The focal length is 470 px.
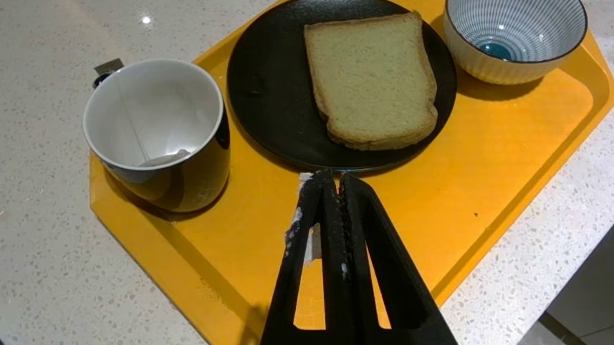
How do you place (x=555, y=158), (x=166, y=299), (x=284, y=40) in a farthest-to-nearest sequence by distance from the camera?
(x=284, y=40)
(x=555, y=158)
(x=166, y=299)

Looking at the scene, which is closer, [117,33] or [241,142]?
[241,142]

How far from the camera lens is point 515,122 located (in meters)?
0.419

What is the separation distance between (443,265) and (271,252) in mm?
132

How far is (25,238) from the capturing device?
0.361 meters

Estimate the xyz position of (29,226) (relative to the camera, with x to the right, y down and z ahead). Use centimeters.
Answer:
(-22.6, 4.4, 36.6)

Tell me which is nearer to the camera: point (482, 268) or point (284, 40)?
point (482, 268)

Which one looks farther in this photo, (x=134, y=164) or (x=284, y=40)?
(x=284, y=40)

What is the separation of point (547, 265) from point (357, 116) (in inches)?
7.45

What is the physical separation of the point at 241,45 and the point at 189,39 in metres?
0.069

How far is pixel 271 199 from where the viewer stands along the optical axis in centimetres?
37.6

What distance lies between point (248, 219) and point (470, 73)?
231 mm

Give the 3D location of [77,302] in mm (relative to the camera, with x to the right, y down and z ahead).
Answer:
(-173, 98, 335)

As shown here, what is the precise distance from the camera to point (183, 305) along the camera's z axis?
0.307 meters

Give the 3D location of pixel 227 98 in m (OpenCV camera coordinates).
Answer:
(-0.071, -0.066, 0.421)

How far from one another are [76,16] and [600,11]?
1.760ft

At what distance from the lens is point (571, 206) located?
380 mm

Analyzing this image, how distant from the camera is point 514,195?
382mm

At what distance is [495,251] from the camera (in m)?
0.360

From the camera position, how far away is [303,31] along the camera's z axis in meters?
0.456

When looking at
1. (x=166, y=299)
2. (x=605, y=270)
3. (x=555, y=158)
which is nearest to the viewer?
(x=166, y=299)

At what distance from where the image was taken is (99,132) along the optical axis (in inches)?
12.04

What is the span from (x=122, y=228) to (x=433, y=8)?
370 millimetres
